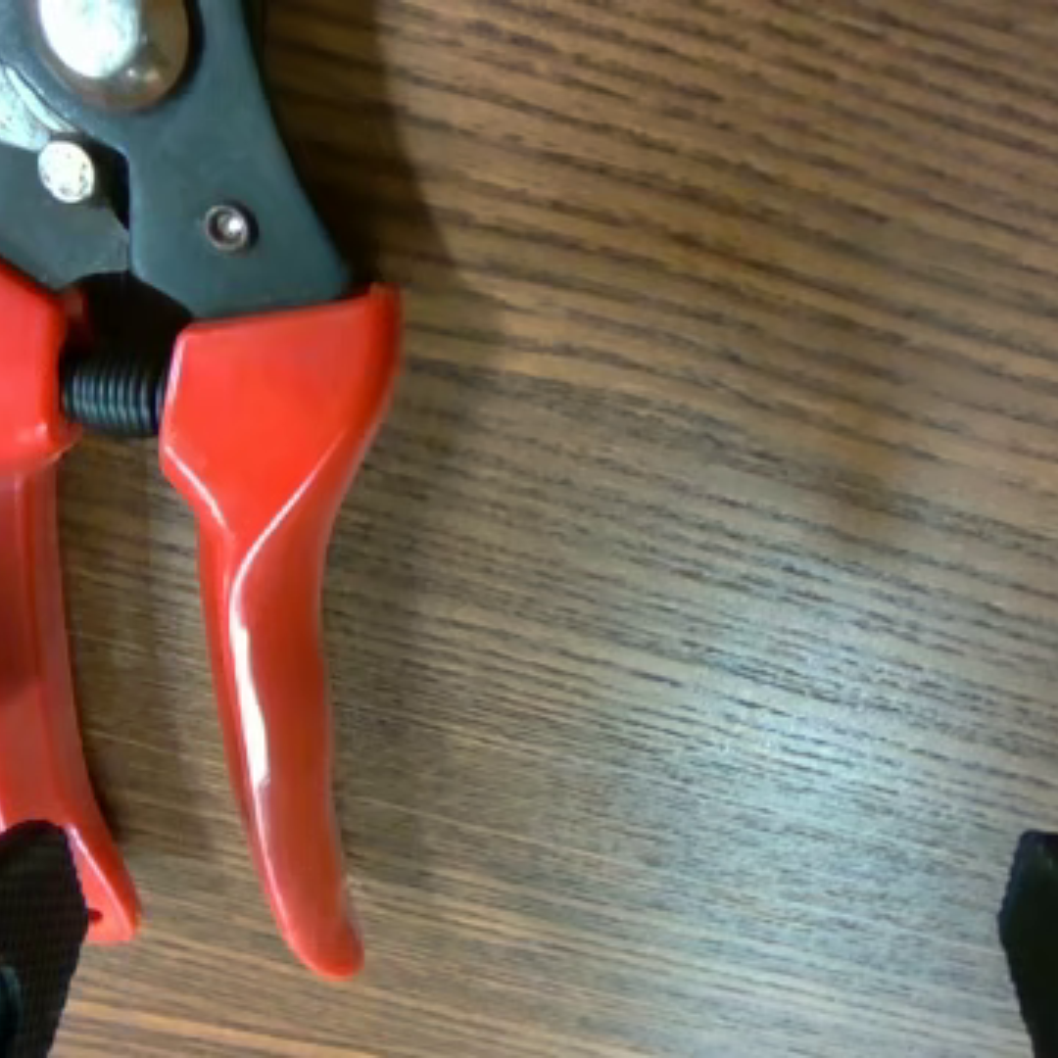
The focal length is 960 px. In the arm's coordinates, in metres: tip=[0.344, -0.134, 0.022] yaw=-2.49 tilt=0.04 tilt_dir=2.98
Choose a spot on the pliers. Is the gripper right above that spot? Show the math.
Pliers: at (119, 295)
Spot straight below the gripper: (537, 678)
Gap right in the image: about -0.043 m
Gap up in the image: about 0.051 m
Image right, in the arm's axes = (cos(yaw), sin(yaw)) = (cos(-2.49), sin(-2.49)) = (-0.795, -0.606)
Image up, in the arm's axes = (-sin(yaw), cos(yaw)) = (0.606, -0.795)
Move = gap right * image right + gap up * image up = -0.043 * (-0.795, -0.606) + 0.051 * (0.606, -0.795) = (0.065, -0.014) m
Goal = tip + move = (0.344, -0.134) + (0.065, -0.014) = (0.409, -0.148) m
Length of the move = sqrt(0.065^2 + (-0.014)^2) = 0.066 m
Lined up (within 0.02 m)? 0.066 >= 0.02, so no
